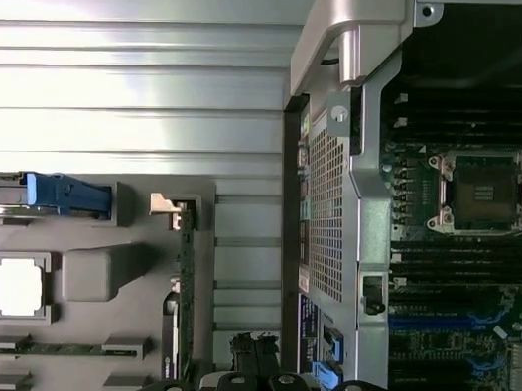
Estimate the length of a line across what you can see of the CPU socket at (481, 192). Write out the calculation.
Actual size ≈ 7.5 cm
Edges: (481, 152), (481, 235)
Size in the image = 235 − 152 = 83 px
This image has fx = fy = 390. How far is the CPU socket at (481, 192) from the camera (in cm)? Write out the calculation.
Distance from the camera = focal length × actual size ÷ size in the image = 390 × 7.5 ÷ 83 = 35.2 cm
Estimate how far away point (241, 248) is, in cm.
36.6
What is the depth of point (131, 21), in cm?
35.7
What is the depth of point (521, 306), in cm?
35.2
